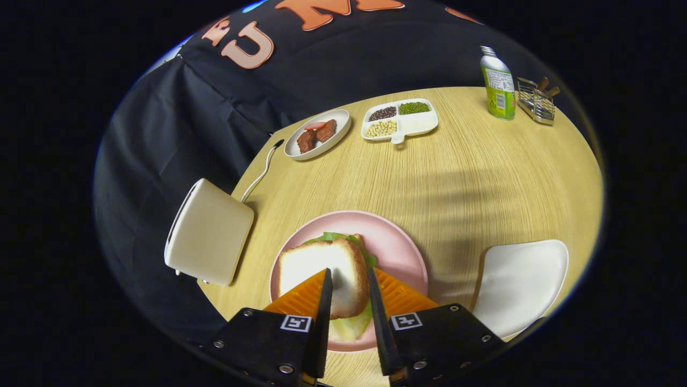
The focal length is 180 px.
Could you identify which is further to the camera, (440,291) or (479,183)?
(479,183)

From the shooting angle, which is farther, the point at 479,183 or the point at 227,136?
the point at 227,136

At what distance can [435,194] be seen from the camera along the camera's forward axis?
0.208 meters

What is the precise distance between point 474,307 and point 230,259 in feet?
1.360

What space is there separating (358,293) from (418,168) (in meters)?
0.207

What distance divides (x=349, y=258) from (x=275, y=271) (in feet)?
0.451

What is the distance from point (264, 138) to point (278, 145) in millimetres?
504

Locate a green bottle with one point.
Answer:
[498,83]

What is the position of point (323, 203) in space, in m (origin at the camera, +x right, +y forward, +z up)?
(-0.042, 0.297, -0.007)

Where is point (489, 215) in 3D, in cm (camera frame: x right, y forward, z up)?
(16.3, 15.6, -2.0)

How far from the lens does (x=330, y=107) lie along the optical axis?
693 mm

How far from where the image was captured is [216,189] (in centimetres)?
28.1

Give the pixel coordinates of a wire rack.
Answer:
(535, 99)

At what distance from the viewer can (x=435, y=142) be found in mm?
251

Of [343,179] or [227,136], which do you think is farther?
[227,136]

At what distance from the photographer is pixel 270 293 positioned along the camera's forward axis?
0.617 ft

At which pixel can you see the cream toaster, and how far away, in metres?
[209, 239], 0.252 metres

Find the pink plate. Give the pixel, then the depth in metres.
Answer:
(397, 242), 0.175 metres

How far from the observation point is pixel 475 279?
12.9 cm

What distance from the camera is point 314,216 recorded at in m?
0.291

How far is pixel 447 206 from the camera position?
0.192 meters
